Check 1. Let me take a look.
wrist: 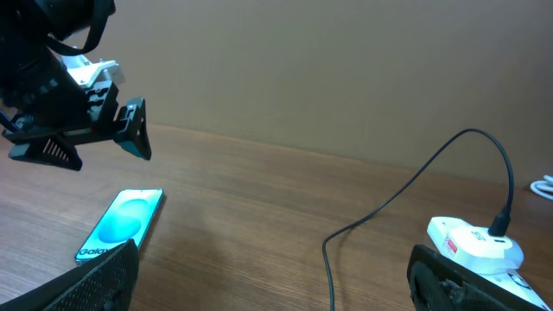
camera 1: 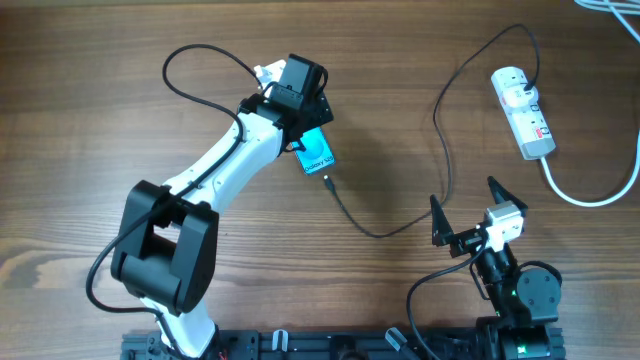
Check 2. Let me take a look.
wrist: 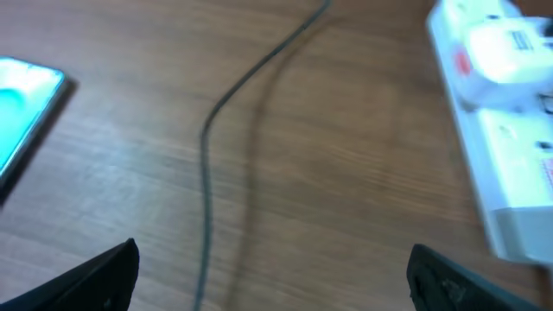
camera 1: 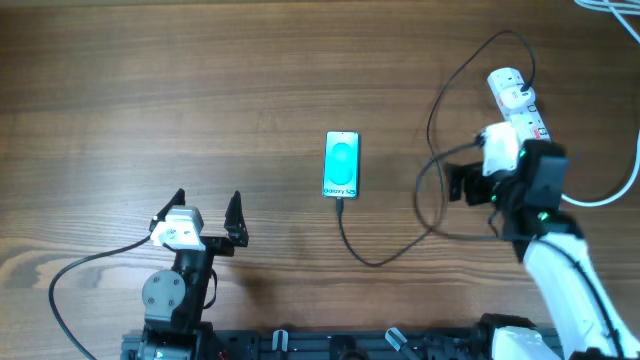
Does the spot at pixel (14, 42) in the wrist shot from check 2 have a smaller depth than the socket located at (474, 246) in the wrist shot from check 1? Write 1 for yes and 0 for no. 1
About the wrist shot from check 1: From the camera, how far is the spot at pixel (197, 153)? 59.4 cm.
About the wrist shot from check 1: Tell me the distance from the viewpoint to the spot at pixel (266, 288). 29.8 cm.
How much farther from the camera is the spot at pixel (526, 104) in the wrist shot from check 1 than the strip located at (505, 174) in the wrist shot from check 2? 31.1 cm.
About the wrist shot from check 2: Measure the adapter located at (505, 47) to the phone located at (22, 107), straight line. 33.9 cm.
